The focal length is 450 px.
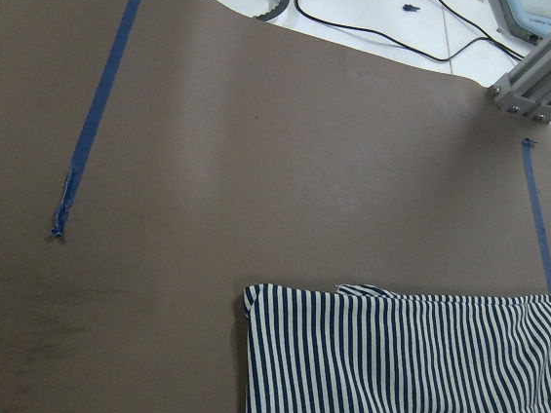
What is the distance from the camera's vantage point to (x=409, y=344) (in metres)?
0.324

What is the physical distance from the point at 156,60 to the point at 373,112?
19.8 centimetres

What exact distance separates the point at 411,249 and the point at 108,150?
0.807 ft

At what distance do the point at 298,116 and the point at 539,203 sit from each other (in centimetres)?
24.8

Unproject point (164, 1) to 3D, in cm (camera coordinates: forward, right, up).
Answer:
(41.1, -10.0, 18.4)

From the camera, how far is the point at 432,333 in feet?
1.103

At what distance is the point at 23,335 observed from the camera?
10.30 inches

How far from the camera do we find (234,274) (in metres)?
0.315

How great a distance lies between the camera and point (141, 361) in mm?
273

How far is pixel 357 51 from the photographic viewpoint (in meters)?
0.456

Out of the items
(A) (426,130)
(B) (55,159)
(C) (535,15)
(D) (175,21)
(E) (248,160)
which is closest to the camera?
(B) (55,159)

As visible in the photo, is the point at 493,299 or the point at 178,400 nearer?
the point at 178,400

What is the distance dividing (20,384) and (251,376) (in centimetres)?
13.2

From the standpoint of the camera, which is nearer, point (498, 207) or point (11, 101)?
point (11, 101)

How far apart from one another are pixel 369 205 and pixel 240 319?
0.147 metres

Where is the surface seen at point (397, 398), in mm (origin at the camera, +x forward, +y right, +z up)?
(308, 84, -132)

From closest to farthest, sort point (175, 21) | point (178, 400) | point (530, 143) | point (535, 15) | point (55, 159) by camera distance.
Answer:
1. point (178, 400)
2. point (55, 159)
3. point (175, 21)
4. point (530, 143)
5. point (535, 15)

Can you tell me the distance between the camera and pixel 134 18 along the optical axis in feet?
1.286

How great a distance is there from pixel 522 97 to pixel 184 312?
0.385 meters

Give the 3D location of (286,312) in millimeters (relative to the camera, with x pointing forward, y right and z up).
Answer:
(310, 7, -73)

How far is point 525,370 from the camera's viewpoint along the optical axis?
34.4 cm

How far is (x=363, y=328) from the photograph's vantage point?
1.044 feet

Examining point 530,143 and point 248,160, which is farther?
point 530,143
